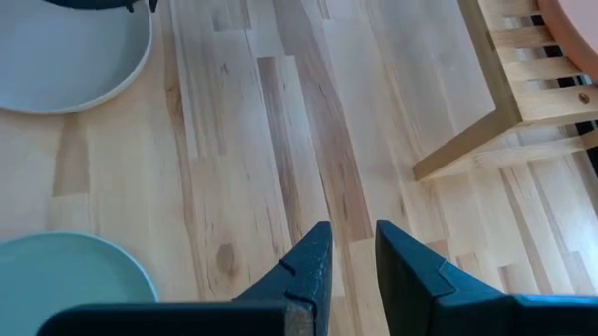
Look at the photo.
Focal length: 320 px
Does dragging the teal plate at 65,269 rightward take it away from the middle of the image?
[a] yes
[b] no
b
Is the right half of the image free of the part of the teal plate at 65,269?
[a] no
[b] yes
b
